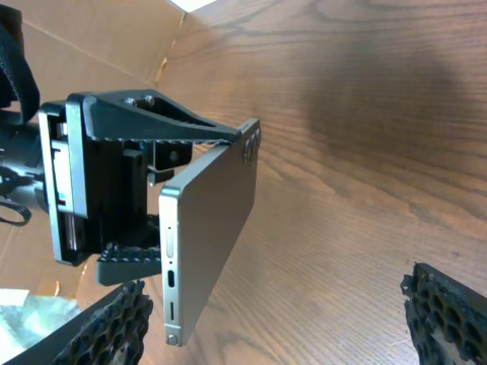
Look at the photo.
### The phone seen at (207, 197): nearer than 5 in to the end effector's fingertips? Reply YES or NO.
YES

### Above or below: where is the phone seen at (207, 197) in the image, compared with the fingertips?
above

